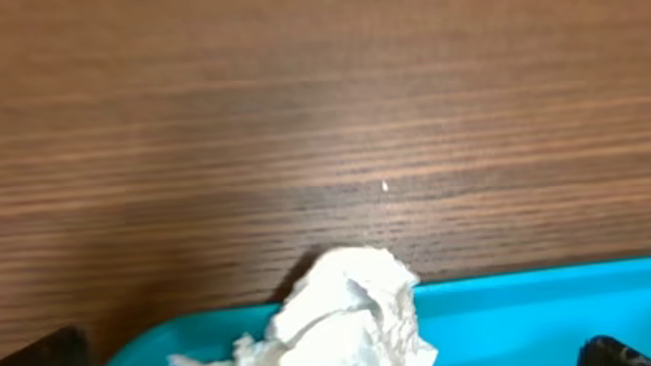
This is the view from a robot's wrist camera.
- depth from camera for the point at (544, 101)
Answer in cm.
- 22.7cm.
- Verify: the point at (81, 229) has smaller depth from the camera than the point at (617, 7). (Y/N)
- Y.
- Along the viewing direction, how far away is the point at (333, 75)? Answer in cm.
- 21.9cm.
- Tell me how far it is between the point at (544, 101) and the point at (383, 42). Answer in cm.
- 7.4cm.
- How far away from the viewer does the point at (422, 193) sit? Answer in cm.
- 21.6cm.
- how far the point at (422, 193) from the point at (81, 229)
Answer in cm.
- 13.2cm.
- How far is it from the point at (333, 75) over to the point at (531, 103)? Answer in cm.
- 8.6cm.
- what is distance of the point at (531, 103) to the camera
Answer in cm.
- 22.6cm.
